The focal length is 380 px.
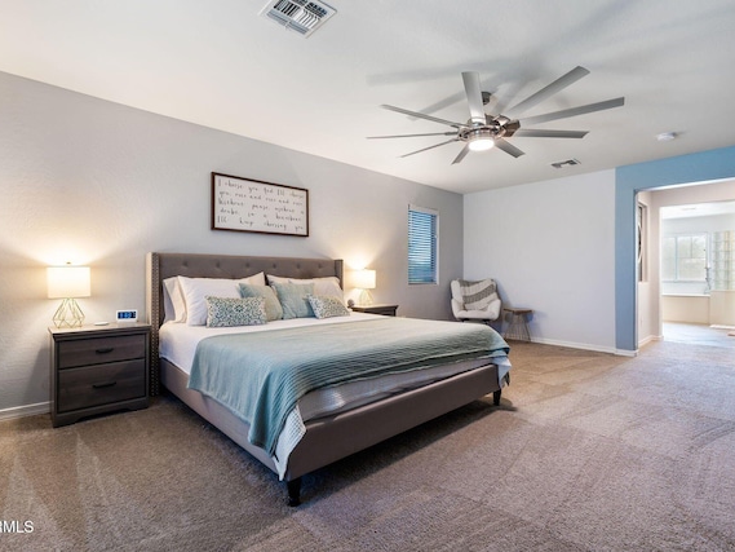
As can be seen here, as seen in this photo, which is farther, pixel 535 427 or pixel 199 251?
pixel 199 251

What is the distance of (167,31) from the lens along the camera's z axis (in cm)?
229

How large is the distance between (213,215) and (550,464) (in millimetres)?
3530

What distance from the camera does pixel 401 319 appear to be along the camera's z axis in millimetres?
3665

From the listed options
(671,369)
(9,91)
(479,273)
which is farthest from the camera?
(479,273)

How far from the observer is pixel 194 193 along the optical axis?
3701mm

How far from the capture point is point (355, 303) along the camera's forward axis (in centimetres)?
504

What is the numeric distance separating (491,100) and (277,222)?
2519 millimetres

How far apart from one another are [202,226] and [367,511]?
121 inches

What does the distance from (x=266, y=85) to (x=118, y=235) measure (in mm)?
1838

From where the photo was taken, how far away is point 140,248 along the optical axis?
3386 millimetres

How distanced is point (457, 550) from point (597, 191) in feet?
18.1

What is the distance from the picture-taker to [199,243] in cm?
376

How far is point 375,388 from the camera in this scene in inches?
87.4

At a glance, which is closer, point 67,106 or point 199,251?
point 67,106

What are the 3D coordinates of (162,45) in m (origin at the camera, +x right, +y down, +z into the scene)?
(-1.35, -1.50, 2.42)

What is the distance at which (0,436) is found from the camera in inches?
96.1

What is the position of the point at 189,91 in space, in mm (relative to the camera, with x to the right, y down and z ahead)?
(-1453, -1501, 3016)

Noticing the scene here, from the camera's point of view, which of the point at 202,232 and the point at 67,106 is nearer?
the point at 67,106

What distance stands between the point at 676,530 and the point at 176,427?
9.46 feet

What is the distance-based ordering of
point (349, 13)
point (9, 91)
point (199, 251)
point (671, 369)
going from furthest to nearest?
point (671, 369) → point (199, 251) → point (9, 91) → point (349, 13)

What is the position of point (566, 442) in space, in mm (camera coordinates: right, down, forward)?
(1304, 1097, 2537)

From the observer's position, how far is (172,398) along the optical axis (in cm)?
325
